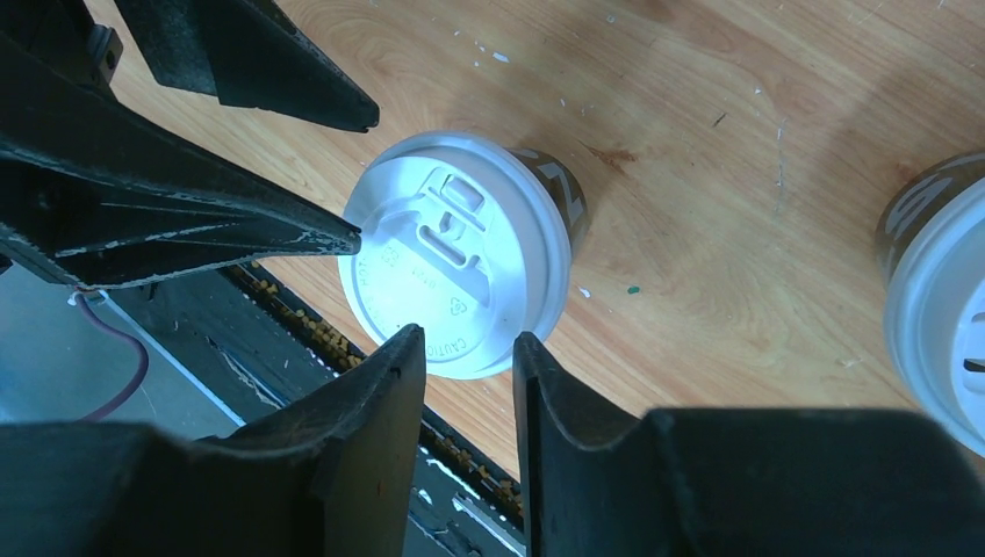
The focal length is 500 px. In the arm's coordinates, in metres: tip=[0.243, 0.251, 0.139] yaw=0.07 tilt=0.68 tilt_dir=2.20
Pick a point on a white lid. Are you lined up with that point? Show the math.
White lid: at (453, 272)
Where the gripper would land if lowered vertically: (492, 314)
Error right in the image ≈ -0.014 m
Error up in the image ≈ 0.013 m
Image right, in the arm's axes = (cos(yaw), sin(yaw)) = (cos(0.07), sin(0.07)) = (0.998, 0.070)
Image up, in the arm's axes = (-sin(yaw), cos(yaw)) = (-0.070, 0.998)
Move = error right × image right + error up × image up = -0.014 × (0.998, 0.070) + 0.013 × (-0.070, 0.998) = (-0.015, 0.012) m
Target = tip + move = (0.243, 0.251) + (-0.015, 0.012) = (0.228, 0.263) m
Distance to move = √((-0.015)² + 0.012²) = 0.019 m
Lined up (within 0.02 m)? 0.019 < 0.02, so yes
